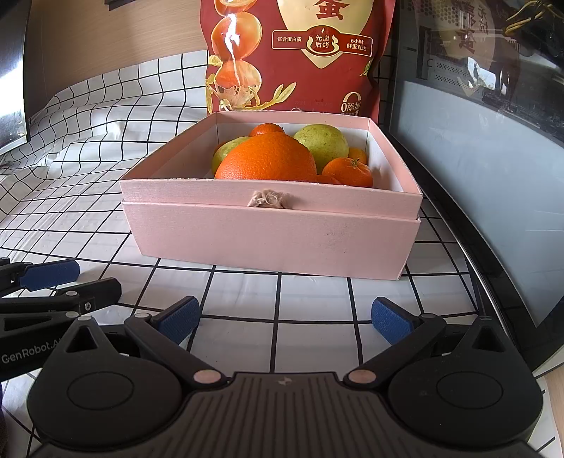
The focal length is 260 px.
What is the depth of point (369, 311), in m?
0.153
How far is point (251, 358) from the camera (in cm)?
13.0
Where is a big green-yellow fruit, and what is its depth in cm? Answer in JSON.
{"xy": [324, 140], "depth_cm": 26.1}
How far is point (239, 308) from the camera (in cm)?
15.6
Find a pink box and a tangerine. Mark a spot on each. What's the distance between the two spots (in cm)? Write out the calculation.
Pink box: pixel (183, 215), depth ≈ 15.7 cm
Tangerine: pixel (273, 155), depth ≈ 15.5 cm
Gap across the image ≈ 6.8 cm
Depth gap = 15.7 − 15.5 = 0.2 cm
Total distance = √(gap across the image² + depth gap²) = √(6.8² + 0.2²) = 6.8 cm
